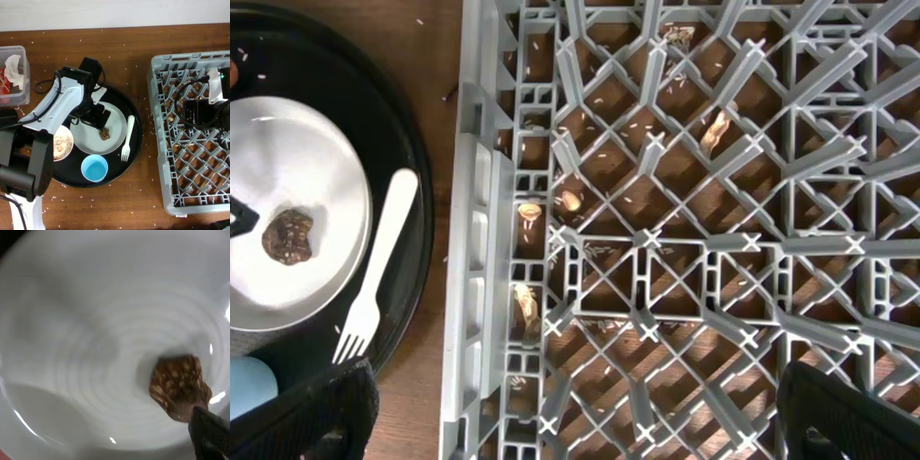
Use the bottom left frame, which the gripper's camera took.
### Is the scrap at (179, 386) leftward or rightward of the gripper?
right

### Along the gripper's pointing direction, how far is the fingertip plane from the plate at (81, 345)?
3.4 cm

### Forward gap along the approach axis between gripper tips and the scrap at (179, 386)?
1.9 cm

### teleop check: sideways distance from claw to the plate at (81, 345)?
left: 0.6 cm

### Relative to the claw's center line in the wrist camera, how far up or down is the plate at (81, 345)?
up: 2.1 cm

